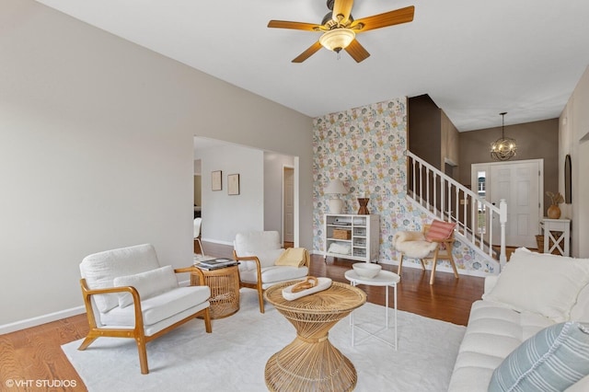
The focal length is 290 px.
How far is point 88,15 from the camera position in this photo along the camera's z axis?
2877 millimetres

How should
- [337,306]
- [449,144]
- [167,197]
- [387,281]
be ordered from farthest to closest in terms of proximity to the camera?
1. [449,144]
2. [167,197]
3. [387,281]
4. [337,306]

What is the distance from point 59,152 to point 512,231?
8.64m

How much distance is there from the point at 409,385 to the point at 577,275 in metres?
1.23

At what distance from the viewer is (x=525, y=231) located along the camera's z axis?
686 cm

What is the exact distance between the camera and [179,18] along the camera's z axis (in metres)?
2.90

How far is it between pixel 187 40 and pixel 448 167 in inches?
259

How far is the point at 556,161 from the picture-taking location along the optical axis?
21.4 feet

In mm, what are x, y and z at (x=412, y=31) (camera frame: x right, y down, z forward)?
(1236, -1716, 3074)

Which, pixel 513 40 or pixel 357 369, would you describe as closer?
pixel 357 369

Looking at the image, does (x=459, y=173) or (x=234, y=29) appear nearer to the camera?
(x=234, y=29)

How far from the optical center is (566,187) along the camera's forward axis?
5.30 m

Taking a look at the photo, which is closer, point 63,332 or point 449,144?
point 63,332

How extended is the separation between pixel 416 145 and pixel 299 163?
248 cm

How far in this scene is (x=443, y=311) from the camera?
3.05m

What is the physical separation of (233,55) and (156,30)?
864 millimetres

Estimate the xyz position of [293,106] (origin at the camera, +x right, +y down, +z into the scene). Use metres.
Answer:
(-0.03, -1.70, 5.57)

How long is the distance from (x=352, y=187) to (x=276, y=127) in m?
1.87

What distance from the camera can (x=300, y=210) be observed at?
6.00m

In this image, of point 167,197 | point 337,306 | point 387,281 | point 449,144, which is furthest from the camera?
point 449,144

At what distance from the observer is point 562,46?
3.37 m

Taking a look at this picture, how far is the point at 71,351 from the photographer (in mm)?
2230

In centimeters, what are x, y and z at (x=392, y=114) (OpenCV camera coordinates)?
(174, -144, 522)
